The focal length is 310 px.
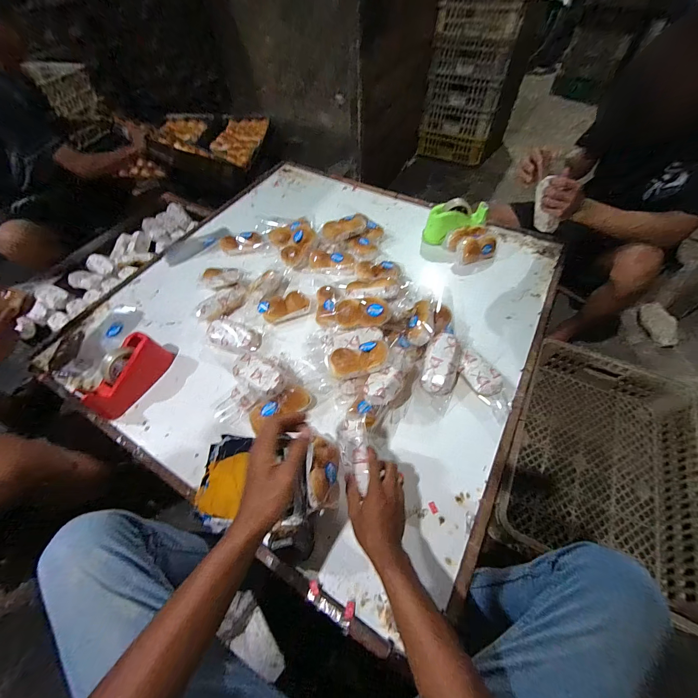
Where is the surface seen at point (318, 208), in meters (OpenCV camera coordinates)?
(-0.121, -0.547, 1.192)

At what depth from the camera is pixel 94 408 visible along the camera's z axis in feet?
2.292

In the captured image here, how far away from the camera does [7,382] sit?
39.31 inches

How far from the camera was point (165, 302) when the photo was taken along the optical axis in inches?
36.96

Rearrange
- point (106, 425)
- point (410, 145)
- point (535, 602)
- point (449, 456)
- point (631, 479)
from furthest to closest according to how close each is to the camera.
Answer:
point (410, 145)
point (631, 479)
point (106, 425)
point (449, 456)
point (535, 602)

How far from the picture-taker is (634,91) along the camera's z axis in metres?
0.841

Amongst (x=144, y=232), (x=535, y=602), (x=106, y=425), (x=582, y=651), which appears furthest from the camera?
(x=144, y=232)

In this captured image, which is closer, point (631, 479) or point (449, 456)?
point (449, 456)

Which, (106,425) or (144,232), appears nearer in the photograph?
(106,425)

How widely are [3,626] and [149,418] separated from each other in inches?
22.50

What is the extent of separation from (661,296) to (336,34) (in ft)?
7.721

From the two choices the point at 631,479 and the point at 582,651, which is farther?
the point at 631,479

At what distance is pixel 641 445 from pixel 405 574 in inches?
35.92

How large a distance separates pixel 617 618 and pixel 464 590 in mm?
213

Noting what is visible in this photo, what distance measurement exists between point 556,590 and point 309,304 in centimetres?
74.5

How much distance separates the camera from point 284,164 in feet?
4.486

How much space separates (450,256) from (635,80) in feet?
2.143

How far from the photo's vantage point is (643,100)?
32.53 inches

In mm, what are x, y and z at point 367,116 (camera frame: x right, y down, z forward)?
(83, -1023, 1341)

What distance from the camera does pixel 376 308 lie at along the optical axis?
0.697 meters

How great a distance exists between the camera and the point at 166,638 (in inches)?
11.72

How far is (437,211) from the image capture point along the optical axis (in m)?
0.991

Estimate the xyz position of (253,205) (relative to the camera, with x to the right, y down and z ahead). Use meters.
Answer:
(-0.375, -0.562, 1.197)
